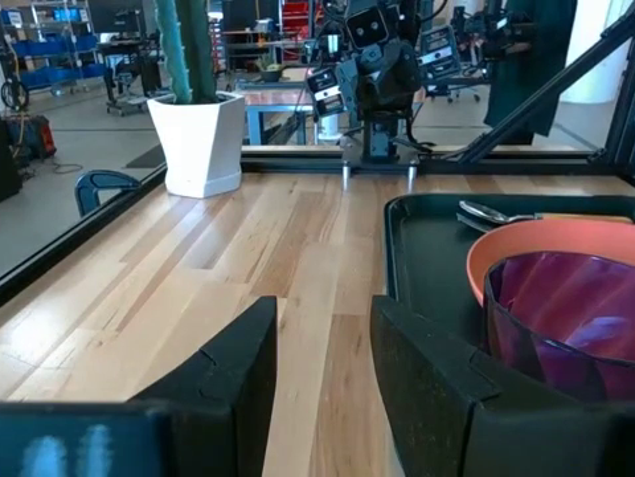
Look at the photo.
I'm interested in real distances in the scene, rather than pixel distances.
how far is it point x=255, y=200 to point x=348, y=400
398 mm
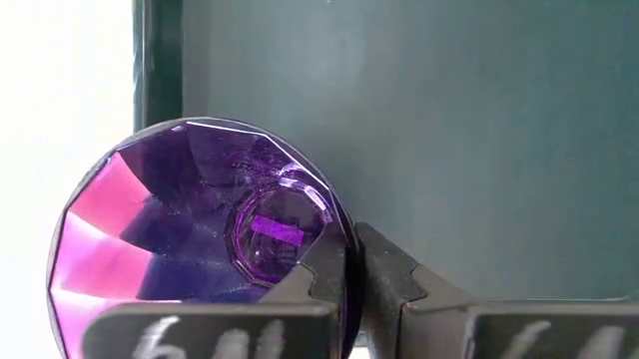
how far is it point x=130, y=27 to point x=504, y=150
255 mm
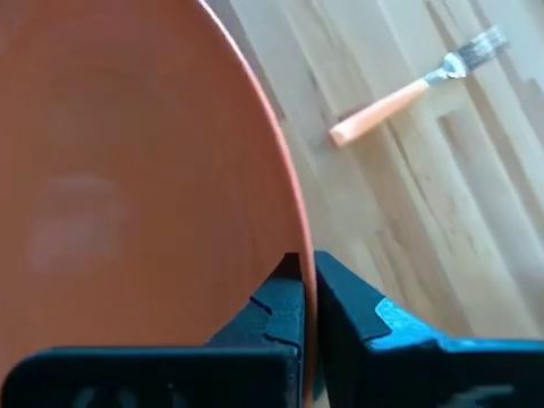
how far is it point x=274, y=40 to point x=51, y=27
255 mm
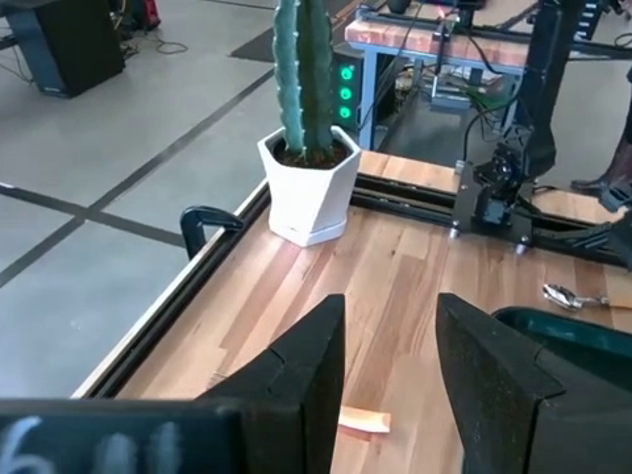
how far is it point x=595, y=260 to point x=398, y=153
1779 mm
